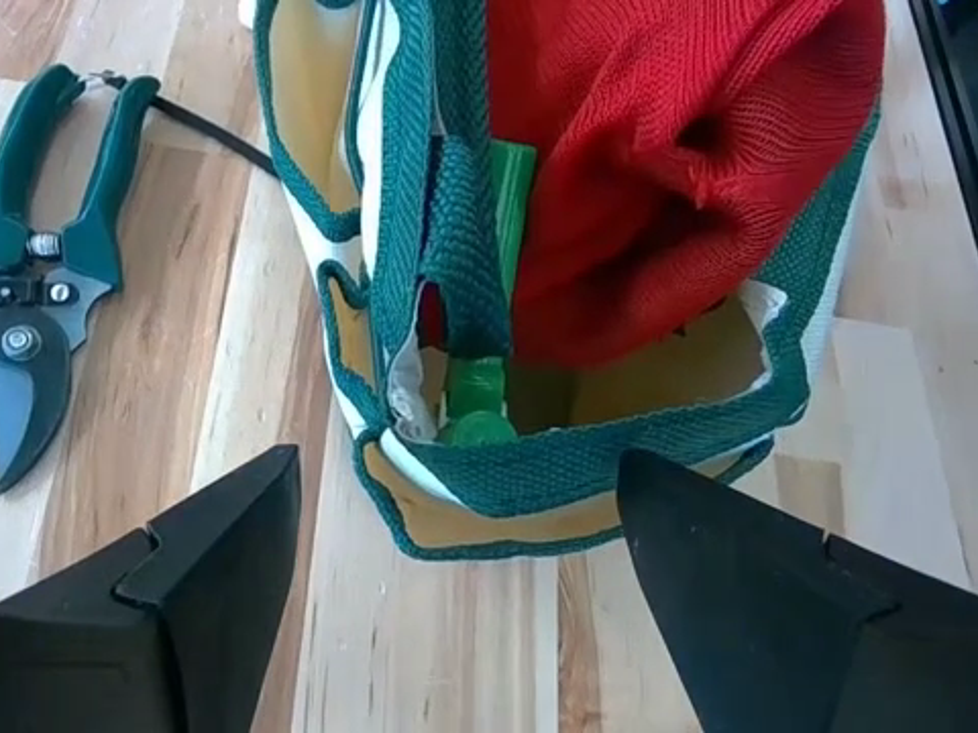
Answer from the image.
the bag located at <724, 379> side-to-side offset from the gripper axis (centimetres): right 5.8
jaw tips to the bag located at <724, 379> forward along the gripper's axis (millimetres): 34
